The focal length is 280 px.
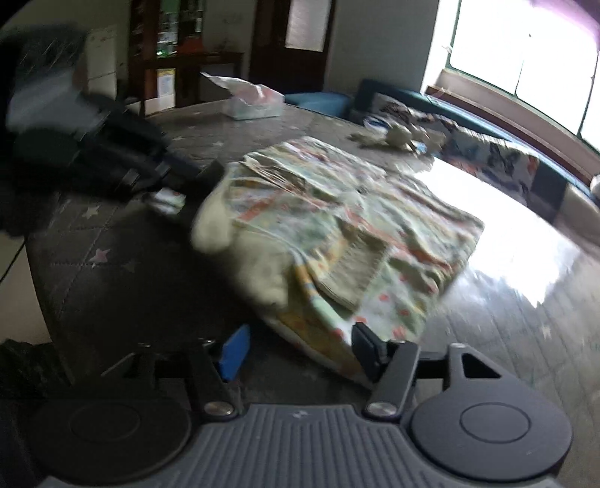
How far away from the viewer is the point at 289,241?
244mm

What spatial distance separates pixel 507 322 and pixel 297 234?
0.764 feet

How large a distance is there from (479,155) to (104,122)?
1.774 m

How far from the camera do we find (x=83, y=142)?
0.119 metres

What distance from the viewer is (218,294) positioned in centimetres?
20.9

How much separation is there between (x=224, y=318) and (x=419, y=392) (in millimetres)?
147

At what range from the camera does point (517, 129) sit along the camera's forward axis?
1383 millimetres

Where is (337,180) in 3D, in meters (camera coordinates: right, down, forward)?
(0.053, -0.113, 0.381)

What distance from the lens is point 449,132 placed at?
1396 millimetres

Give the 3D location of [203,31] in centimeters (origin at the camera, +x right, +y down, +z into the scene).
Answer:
(-107.2, -255.7, 218.2)

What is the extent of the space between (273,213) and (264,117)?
1.352ft

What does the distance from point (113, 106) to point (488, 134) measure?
6.246 ft

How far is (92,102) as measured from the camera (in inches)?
5.66

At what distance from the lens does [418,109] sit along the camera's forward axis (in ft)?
4.990

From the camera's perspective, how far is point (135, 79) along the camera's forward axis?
10.241 feet

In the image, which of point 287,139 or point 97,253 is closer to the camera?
point 97,253

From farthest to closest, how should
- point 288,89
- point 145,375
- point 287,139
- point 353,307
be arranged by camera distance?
1. point 288,89
2. point 287,139
3. point 353,307
4. point 145,375

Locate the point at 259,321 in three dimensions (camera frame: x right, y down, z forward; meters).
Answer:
(-0.029, 0.044, 0.197)

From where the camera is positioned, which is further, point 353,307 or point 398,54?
point 398,54

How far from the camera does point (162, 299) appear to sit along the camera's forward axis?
0.197 m

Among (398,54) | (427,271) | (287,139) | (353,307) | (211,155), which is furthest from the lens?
(398,54)

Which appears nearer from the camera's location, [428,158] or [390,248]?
[390,248]

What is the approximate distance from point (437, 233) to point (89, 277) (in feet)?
1.263
